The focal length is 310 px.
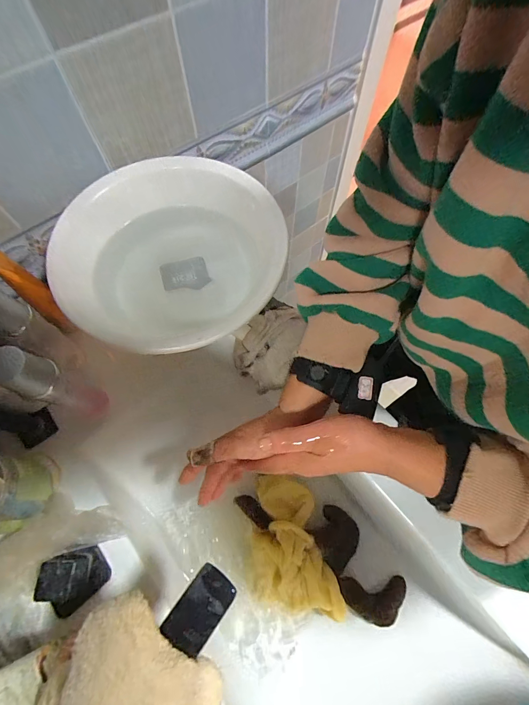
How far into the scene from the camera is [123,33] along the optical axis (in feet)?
1.15

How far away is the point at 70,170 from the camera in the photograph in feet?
1.38

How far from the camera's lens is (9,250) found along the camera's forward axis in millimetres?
439

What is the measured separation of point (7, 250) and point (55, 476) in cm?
31.8

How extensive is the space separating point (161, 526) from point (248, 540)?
126 mm

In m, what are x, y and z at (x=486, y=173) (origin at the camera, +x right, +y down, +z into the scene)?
(0.124, -0.101, 0.174)

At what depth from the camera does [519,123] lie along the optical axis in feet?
0.48

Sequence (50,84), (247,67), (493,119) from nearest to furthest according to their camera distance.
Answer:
1. (493,119)
2. (50,84)
3. (247,67)

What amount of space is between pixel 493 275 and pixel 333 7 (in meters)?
0.58

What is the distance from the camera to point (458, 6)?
160 mm

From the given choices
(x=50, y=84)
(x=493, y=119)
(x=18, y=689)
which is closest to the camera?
(x=493, y=119)

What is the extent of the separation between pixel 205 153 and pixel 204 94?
0.16 m

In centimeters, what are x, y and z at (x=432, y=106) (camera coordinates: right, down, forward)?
(10.5, -15.4, 19.4)

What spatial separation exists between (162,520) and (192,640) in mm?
225

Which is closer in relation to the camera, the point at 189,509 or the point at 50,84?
the point at 50,84

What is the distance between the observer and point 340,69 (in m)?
0.61

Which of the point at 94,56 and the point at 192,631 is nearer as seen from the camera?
the point at 192,631

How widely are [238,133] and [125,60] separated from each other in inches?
8.43

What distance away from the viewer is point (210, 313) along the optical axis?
443 millimetres

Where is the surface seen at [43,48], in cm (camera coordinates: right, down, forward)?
(-22.2, -30.5, 31.2)

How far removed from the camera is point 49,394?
317mm

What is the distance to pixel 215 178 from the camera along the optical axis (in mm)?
441

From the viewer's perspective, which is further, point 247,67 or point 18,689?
point 247,67
